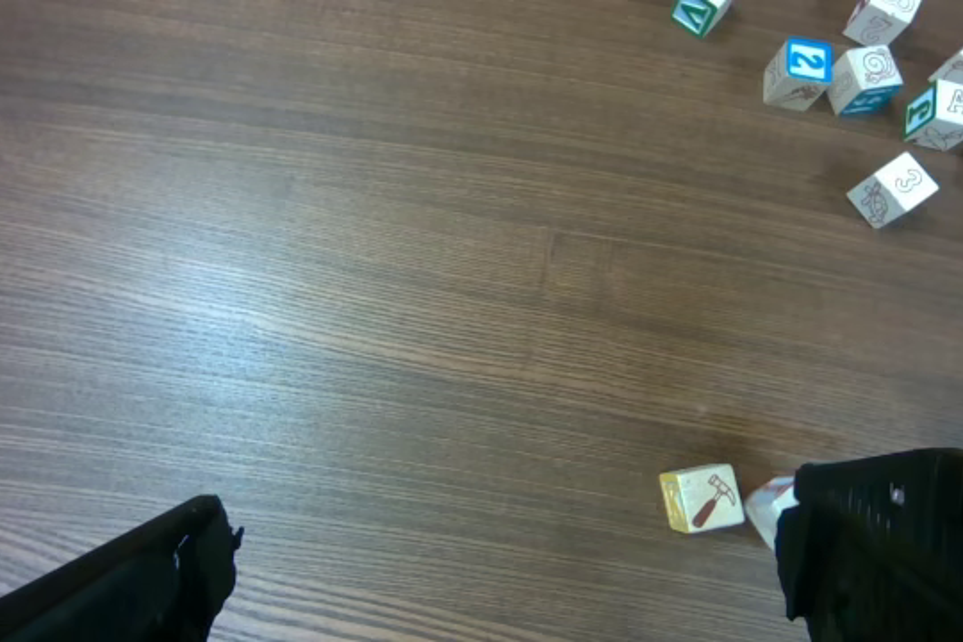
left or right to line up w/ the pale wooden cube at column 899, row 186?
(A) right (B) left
(A)
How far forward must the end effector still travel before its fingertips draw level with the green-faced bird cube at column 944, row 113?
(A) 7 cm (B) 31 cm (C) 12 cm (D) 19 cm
(B)
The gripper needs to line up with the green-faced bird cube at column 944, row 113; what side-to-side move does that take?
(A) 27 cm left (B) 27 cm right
(B)
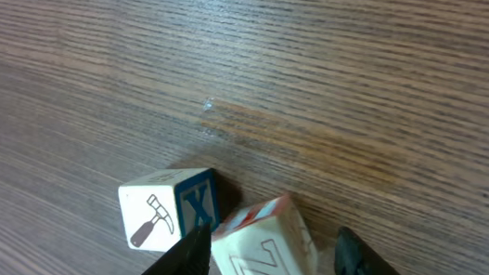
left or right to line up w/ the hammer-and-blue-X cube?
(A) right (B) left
(B)
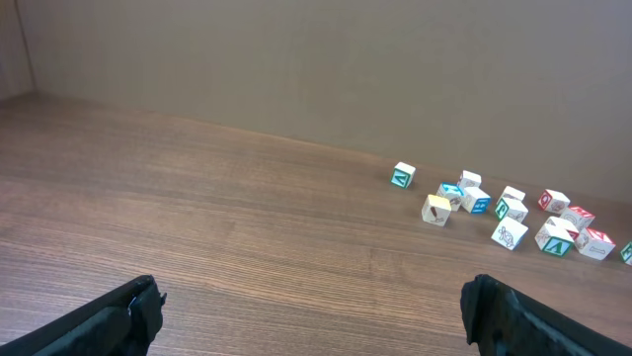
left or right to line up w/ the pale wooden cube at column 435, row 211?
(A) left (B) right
(B)
